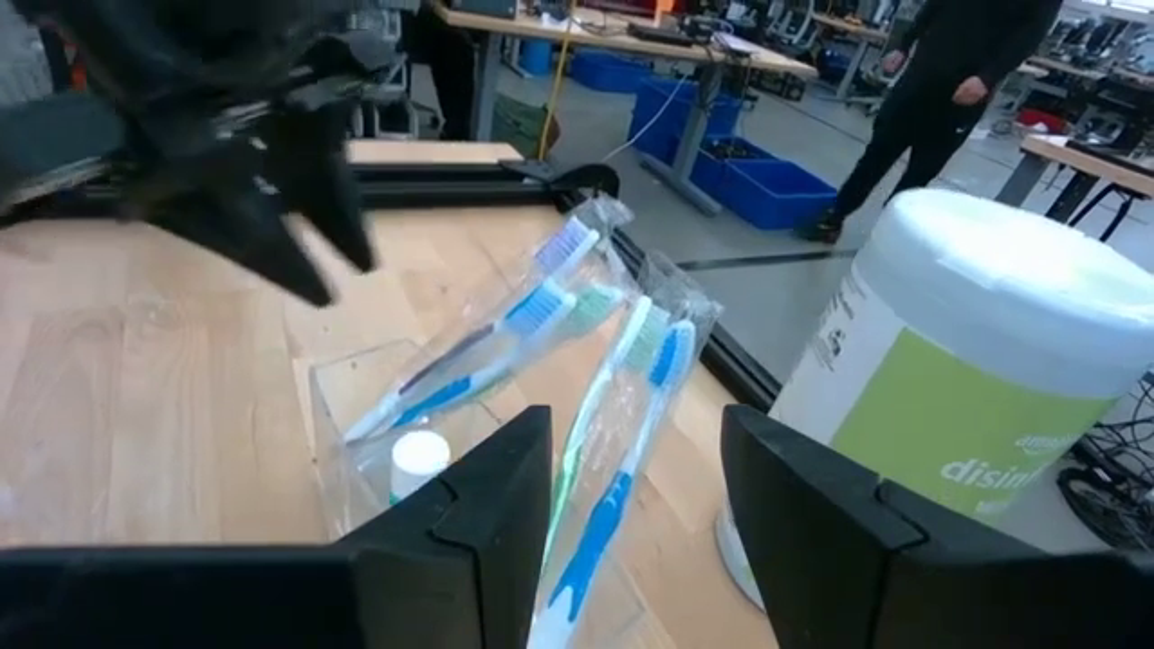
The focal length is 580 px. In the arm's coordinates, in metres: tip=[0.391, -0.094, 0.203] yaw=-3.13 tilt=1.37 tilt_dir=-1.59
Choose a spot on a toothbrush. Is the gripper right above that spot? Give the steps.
Toothbrush: at (678, 336)
Spot straight below the gripper: below the image
Offset right in the image ≈ 0.034 m
Offset up in the image ≈ 0.103 m
Image right, in the arm's axes = (cos(yaw), sin(yaw)) = (cos(-3.13), sin(-3.13)) = (-1.000, -0.012)
Image up, in the arm's axes = (-sin(yaw), cos(yaw)) = (0.012, -1.000)
Move = offset right · image right + offset up · image up = 0.034 · (-1.000, -0.012) + 0.103 · (0.012, -1.000) = (-0.033, -0.103) m
New position = tip + move = (0.391, -0.094) + (-0.033, -0.103) = (0.358, -0.197) m
Distance to move = √((-0.033)² + (-0.103)²) = 0.108 m
Lined up (within 0.02 m)? 0.108 ≥ 0.02, so no
